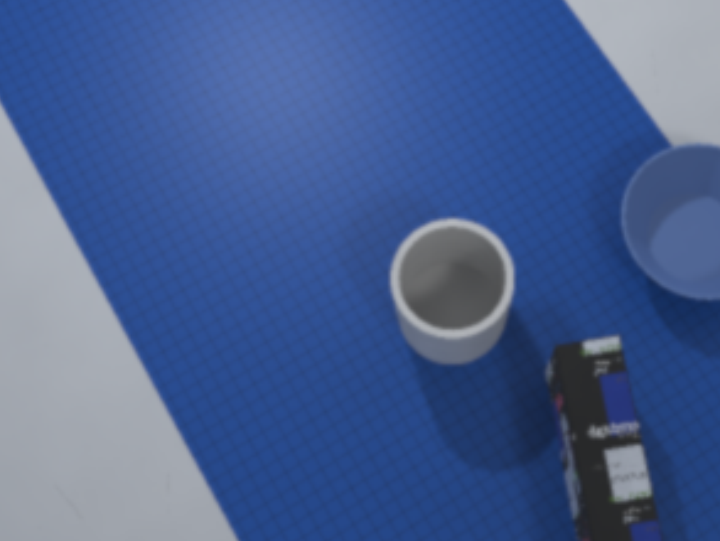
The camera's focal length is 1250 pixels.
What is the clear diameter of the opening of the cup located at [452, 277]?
about 5.4 cm

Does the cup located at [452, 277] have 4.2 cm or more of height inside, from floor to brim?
yep

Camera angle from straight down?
about 17°

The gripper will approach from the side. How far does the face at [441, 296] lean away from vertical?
about 90°

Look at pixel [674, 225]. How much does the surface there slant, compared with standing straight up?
about 90°

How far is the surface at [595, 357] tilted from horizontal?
about 0°

